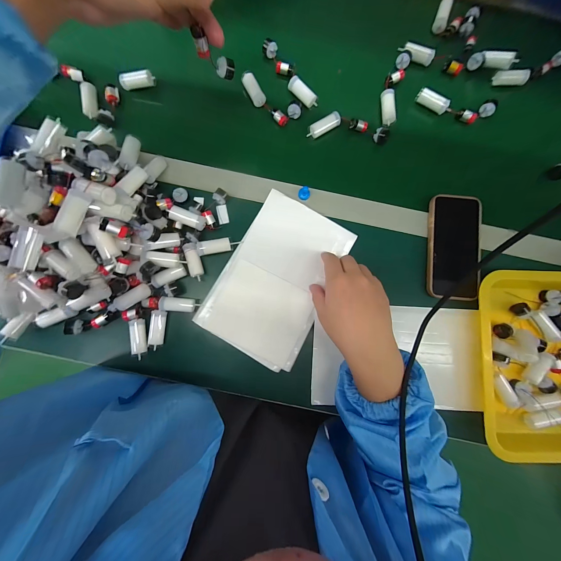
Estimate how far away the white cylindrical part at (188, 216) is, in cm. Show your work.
Edge pixels: (167, 210), (205, 225)
Actual span ~ 6.0 cm
Span in the image = sqrt((205 - 167)**2 + (225 - 210)**2) = 41 px
Focal length ~ 240 px
Distance = focal length * actual span / span in the image = 240 * 6.0 / 41 = 35.1 cm
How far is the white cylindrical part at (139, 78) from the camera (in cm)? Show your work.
Edge pixels: (119, 83), (155, 77)
Actual span ~ 5.8 cm
Span in the image = sqrt((155 - 119)**2 + (83 - 77)**2) = 36 px
Distance = focal length * actual span / span in the image = 240 * 5.8 / 36 = 38.7 cm
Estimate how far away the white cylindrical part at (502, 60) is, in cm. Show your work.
Edge pixels: (484, 60), (519, 60)
Actual span ~ 5.7 cm
Span in the image = 519 - 484 = 35 px
Distance = focal length * actual span / span in the image = 240 * 5.7 / 35 = 39.1 cm
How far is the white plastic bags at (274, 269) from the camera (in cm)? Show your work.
Edge pixels: (319, 213), (237, 349)
Actual span ~ 24.4 cm
Span in the image = sqrt((319 - 237)**2 + (349 - 213)**2) = 159 px
Distance = focal length * actual span / span in the image = 240 * 24.4 / 159 = 36.8 cm
